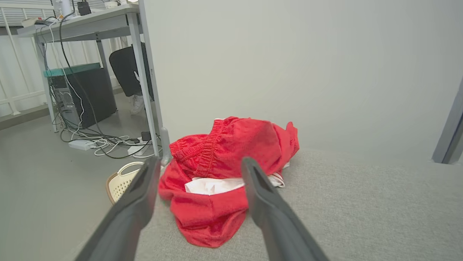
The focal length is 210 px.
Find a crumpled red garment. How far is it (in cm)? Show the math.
Position in the image: (229, 142)
Edge pixels: (174, 216), (271, 122)
Size in the image = sqrt((271 - 174)^2 + (216 - 122)^2) = 135 px
Real size: about 17.6 cm
Depth = focal length * real size / size in the image = 210 * 17.6 / 135 = 27.4 cm
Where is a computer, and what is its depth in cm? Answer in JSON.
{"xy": [87, 93], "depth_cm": 175.0}
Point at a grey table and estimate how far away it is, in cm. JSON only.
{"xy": [362, 224], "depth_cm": 24.9}
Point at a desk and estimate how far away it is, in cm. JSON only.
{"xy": [78, 23], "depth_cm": 106.7}
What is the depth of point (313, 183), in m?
0.330
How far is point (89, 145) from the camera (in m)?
1.457
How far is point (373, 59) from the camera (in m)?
0.560
